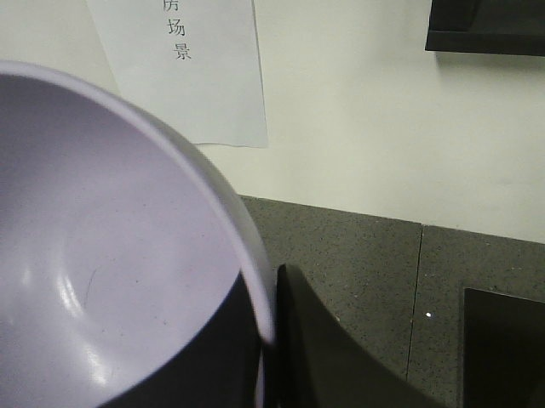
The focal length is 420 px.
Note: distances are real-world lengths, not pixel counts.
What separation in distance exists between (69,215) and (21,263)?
0.086 ft

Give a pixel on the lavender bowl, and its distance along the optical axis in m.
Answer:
[94,256], 0.157 m

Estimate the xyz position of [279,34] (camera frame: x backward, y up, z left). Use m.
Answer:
(-0.513, 0.186, -0.012)

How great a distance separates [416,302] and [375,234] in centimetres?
12.3

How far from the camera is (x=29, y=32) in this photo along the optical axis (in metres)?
0.642

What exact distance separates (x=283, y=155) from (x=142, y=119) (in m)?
0.552

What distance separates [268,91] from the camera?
1.877 ft

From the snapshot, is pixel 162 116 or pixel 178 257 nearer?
pixel 178 257

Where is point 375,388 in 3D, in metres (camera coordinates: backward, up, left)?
(-0.063, -0.030, -0.016)

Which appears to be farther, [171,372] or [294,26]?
[294,26]

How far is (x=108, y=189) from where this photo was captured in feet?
0.480

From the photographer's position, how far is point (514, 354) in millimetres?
477

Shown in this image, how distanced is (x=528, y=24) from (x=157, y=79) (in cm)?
44.0

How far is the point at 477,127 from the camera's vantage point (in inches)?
20.00

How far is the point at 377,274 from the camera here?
1.912 ft

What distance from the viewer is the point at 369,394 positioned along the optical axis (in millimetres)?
61

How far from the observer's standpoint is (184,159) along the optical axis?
0.093 m

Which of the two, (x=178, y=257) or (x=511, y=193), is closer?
(x=178, y=257)
